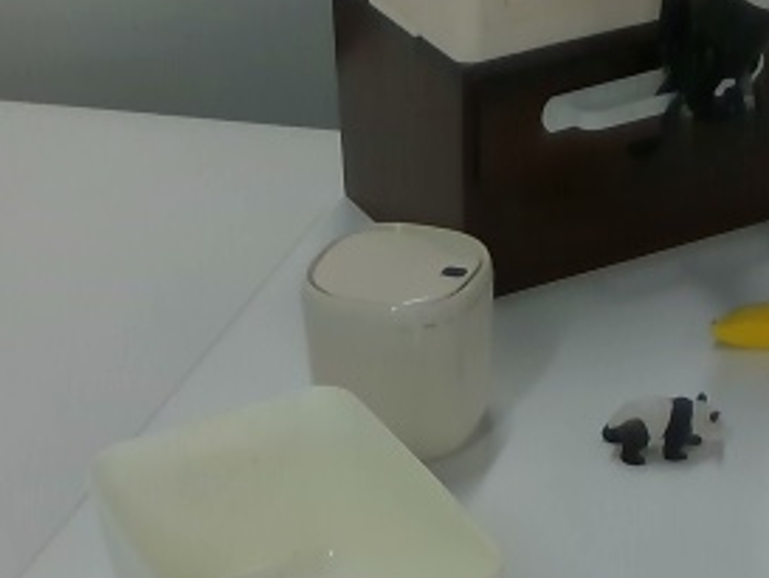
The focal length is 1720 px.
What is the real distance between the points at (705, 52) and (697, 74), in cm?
2.5
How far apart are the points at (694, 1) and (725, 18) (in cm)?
3.4
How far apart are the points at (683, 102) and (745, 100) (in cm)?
7.8
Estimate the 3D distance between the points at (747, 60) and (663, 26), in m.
0.096
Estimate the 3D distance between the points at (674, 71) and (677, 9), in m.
0.049
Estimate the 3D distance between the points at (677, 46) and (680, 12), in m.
0.031
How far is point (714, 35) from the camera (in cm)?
127.9
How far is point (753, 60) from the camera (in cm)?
130.5
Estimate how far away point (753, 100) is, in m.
1.314
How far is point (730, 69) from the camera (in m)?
1.306
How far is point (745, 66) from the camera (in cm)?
130.7
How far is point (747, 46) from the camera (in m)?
1.280
